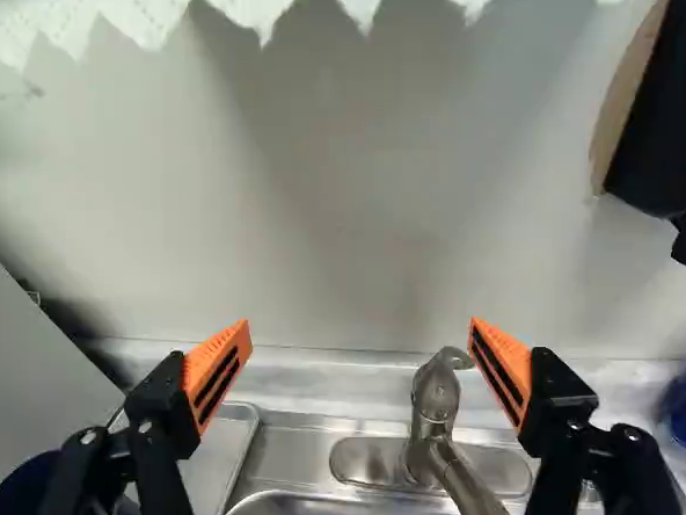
Depth check: which is nearer the camera, the faucet seen at <436, 407> or the point at <108, 472>? Reply in plain English. -> That's the point at <108, 472>.
Find which of the point at <45, 149> and the point at <440, 171> lies farther from the camera. Reply in plain English. -> The point at <45, 149> sits farther back.
please estimate depth for the point at <484, 318>
Reply in plain English. -> Roughly 34.6 centimeters.
